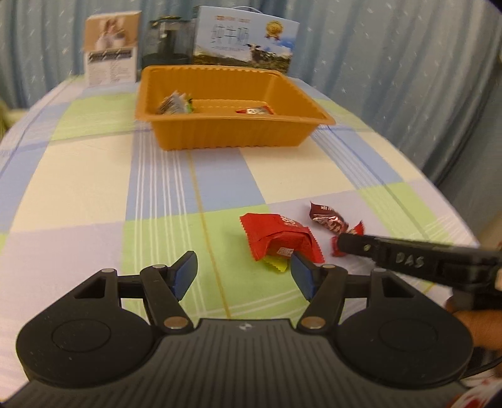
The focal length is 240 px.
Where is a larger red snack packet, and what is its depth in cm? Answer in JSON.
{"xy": [272, 234], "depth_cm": 17.9}
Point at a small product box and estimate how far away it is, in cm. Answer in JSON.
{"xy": [232, 37], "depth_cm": 49.1}
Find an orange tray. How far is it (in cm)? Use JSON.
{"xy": [220, 91], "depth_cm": 42.3}
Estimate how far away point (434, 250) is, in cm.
9.8
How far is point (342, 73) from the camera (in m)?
0.787
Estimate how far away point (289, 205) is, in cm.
26.5
